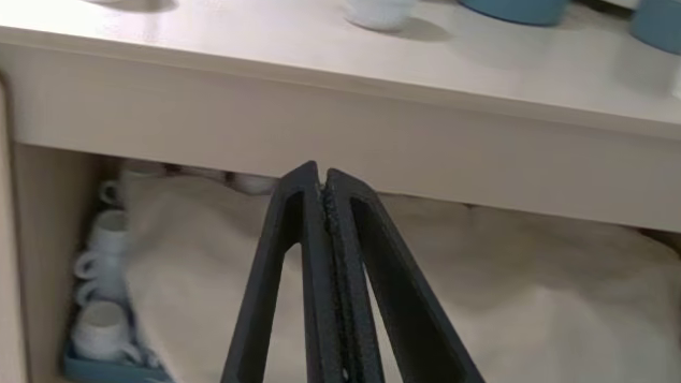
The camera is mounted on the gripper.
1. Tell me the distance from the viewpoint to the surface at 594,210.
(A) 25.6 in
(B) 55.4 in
(A) 25.6 in
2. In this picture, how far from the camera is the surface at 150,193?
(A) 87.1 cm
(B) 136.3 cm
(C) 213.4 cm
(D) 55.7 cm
(A) 87.1 cm
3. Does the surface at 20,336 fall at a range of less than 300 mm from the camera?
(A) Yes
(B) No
(B) No
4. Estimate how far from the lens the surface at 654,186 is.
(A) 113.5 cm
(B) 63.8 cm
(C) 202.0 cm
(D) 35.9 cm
(B) 63.8 cm
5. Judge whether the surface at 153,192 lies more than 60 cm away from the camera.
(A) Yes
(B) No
(A) Yes
